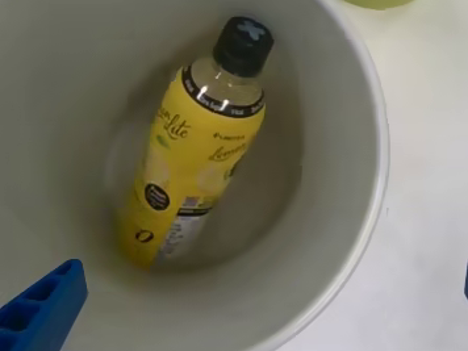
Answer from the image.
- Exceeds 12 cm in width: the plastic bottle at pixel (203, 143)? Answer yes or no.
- no
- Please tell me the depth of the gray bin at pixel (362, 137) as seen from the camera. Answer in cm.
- roughly 25.8 cm
